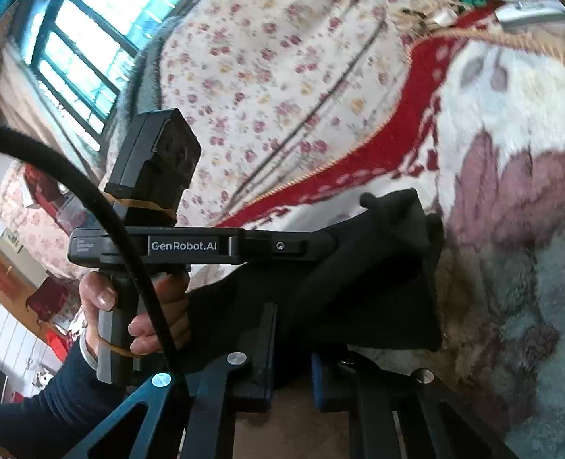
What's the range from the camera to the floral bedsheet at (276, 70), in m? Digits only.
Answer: 0.430
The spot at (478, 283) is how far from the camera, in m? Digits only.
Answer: 0.101
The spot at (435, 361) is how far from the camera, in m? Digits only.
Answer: 0.099
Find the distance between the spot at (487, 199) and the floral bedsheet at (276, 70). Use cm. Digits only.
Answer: 46.7
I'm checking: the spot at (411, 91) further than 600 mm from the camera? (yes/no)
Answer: no
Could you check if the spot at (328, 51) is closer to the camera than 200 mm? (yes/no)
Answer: no
